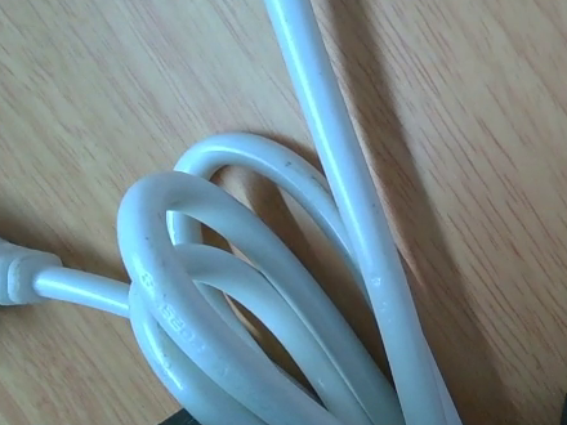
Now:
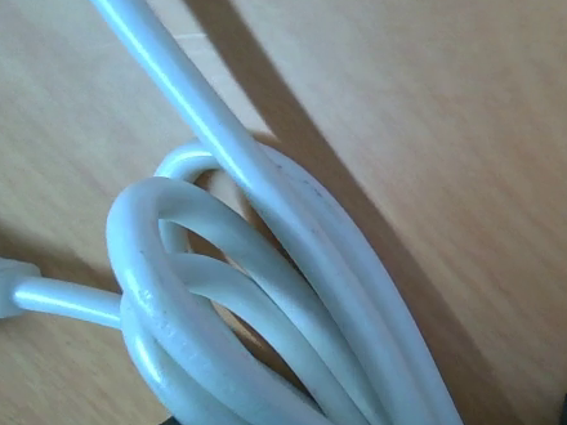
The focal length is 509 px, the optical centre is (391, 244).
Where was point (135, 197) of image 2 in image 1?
moved
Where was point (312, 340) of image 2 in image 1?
moved
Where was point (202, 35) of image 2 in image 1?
out of view
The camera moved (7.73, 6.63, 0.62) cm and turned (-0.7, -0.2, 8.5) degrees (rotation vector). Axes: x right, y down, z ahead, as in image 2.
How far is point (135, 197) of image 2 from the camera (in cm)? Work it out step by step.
Match in image 1: it moved, so can't triangulate
Estimated depth ≈ 7.8 cm
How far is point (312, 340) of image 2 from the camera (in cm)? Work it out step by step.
Match in image 1: it moved, so can't triangulate
Estimated depth ≈ 9.1 cm
